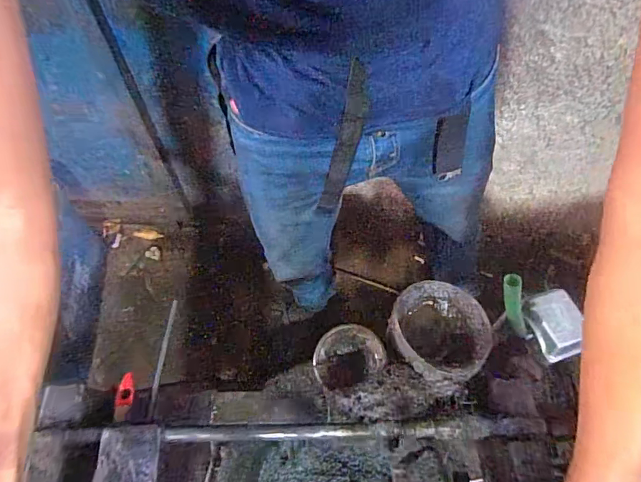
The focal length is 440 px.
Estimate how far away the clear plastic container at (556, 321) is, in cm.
56.5
